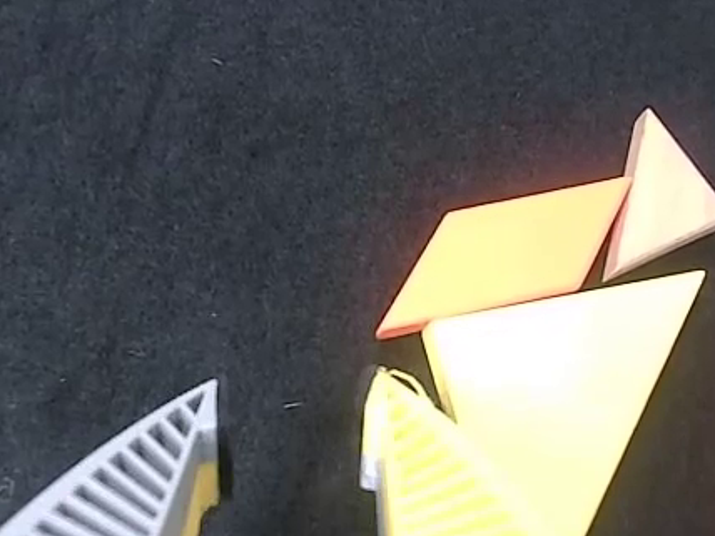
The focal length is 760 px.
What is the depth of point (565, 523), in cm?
15.9
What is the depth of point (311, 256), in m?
0.182
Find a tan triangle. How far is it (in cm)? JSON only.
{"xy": [672, 209], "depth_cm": 18.5}
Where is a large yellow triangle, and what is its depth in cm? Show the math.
Pixel: (548, 379)
Endpoints: (444, 319), (643, 411)
Size in the image = √((643 − 444)² + (411 − 319)²) = 219 px
Actual size ≈ 4.7 cm
Distance = focal length × actual size / size in the image = 760 × 4.7 / 219 = 16.3 cm
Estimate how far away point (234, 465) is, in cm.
16.5
